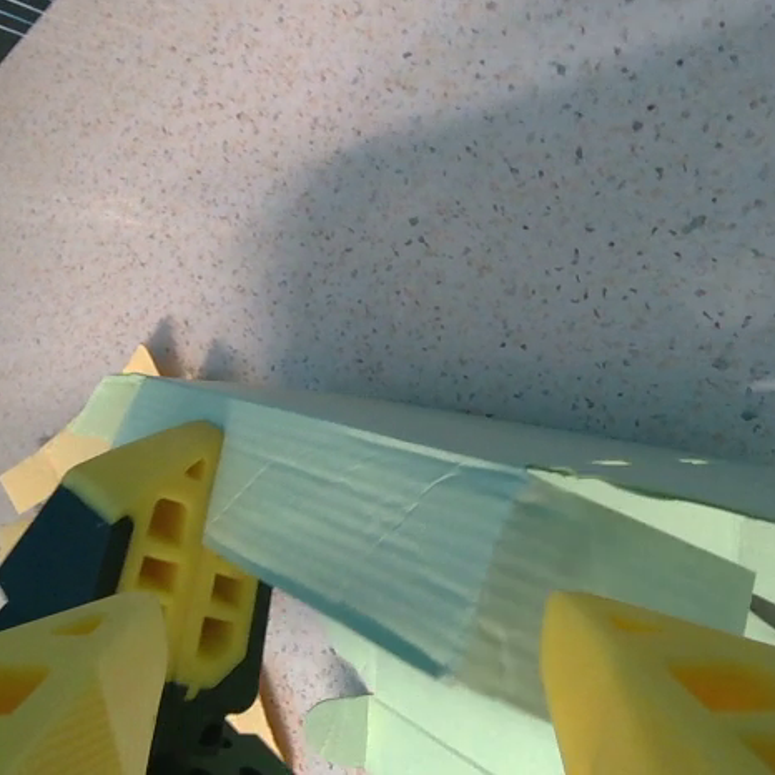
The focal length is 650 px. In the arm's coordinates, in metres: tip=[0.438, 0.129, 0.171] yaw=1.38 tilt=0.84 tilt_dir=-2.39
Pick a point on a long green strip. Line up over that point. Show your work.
Long green strip: pixel (373, 509)
Spot straight below the gripper: (452, 580)
Offset right in the picture ≈ -0.019 m
Offset up in the picture ≈ 0.010 m
Picture right, in the arm's axes = (cos(yaw), sin(yaw)) = (cos(1.38), sin(1.38)) = (0.190, 0.982)
Picture up, in the arm's axes = (-sin(yaw), cos(yaw)) = (-0.982, 0.190)
Move = offset right * picture right + offset up * picture up = -0.019 * (0.190, 0.982) + 0.010 * (-0.982, 0.190) = (-0.013, -0.017) m
Goal = tip + move = (0.438, 0.129) + (-0.013, -0.017) = (0.425, 0.112) m
Distance to move = sqrt((-0.013)^2 + (-0.017)^2) = 0.021 m
Already lined up (within 0.02 m)? 0.021 >= 0.02, so no
